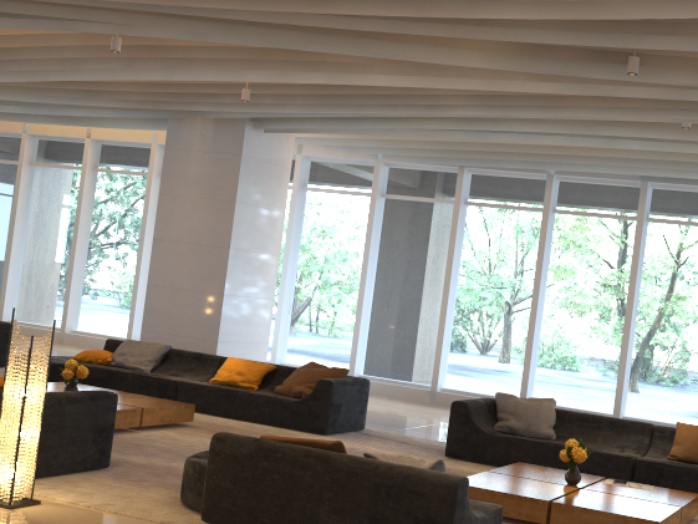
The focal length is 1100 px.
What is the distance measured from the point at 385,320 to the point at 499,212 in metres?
2.42

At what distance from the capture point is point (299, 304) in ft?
57.4

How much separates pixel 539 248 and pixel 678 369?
2585 millimetres

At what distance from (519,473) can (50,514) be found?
12.3 ft

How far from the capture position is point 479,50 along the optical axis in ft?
29.0

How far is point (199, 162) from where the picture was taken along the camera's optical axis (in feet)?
50.2

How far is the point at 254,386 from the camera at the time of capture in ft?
40.4

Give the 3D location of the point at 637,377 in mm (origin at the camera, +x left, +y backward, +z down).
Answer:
(-3978, -14887, 1602)

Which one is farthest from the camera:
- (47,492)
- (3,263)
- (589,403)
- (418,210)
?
(3,263)

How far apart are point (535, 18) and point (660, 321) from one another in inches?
333

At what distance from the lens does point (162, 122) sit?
54.1 ft

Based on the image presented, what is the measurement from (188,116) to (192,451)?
6365 millimetres

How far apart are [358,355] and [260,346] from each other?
5.51 ft

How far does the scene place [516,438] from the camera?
10461mm

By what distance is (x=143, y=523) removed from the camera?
22.6ft

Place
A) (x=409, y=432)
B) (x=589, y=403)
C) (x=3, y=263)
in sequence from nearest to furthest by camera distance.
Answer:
(x=409, y=432) < (x=589, y=403) < (x=3, y=263)

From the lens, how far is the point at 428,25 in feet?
27.0

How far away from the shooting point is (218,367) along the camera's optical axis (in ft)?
42.5

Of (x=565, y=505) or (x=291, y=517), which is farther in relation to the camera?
(x=565, y=505)

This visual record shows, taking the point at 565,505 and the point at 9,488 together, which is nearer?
the point at 9,488

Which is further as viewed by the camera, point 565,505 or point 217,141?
point 217,141

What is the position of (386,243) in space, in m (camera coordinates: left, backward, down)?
(-0.57, -16.88, -0.28)

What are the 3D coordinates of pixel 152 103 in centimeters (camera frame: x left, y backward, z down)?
(247, -1452, -200)
